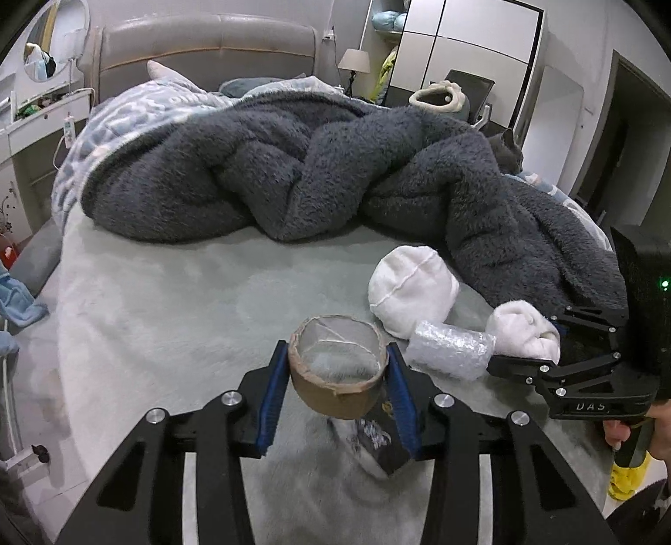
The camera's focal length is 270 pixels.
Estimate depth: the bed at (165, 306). 19.8 cm
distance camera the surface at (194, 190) 23.0 cm
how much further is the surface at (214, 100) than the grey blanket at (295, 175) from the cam 38.5 cm
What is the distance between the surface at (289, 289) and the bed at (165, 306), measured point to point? 11.5 cm
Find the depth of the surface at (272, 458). 12.9 cm
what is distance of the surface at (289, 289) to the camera 24.0 cm
